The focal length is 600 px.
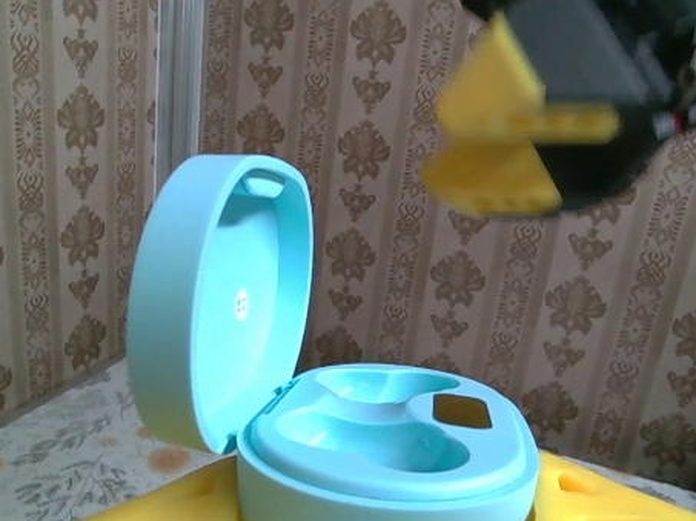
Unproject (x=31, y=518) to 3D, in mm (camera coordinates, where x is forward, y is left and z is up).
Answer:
(495, 260, -212)

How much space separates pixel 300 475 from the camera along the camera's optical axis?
66mm

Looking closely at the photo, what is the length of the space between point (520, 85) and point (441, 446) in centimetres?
15.2

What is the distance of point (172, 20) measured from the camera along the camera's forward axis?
75.7 centimetres

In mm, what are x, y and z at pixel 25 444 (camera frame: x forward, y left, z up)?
(585, 312, -179)

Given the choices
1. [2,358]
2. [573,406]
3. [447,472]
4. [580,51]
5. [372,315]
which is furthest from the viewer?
[372,315]

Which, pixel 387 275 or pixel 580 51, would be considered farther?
pixel 387 275

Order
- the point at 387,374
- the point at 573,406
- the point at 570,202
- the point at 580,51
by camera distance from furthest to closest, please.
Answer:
the point at 573,406
the point at 570,202
the point at 580,51
the point at 387,374

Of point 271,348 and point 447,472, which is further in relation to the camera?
point 271,348

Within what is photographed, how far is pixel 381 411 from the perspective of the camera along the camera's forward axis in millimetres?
86

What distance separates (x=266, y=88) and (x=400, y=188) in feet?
0.697

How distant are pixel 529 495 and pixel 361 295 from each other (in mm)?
712

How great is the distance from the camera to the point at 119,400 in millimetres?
676

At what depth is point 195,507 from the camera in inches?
2.82

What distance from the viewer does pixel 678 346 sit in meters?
0.652

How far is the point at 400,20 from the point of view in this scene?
0.684 meters

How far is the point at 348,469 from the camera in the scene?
0.065 m

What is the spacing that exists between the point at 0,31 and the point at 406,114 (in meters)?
0.416

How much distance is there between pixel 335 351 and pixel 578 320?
0.317m

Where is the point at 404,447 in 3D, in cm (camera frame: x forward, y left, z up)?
(7.9, -0.8, -2.5)

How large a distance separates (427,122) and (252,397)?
2.085 ft

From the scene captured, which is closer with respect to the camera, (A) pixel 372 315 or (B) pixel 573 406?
(B) pixel 573 406

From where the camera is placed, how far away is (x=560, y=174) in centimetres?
26.5
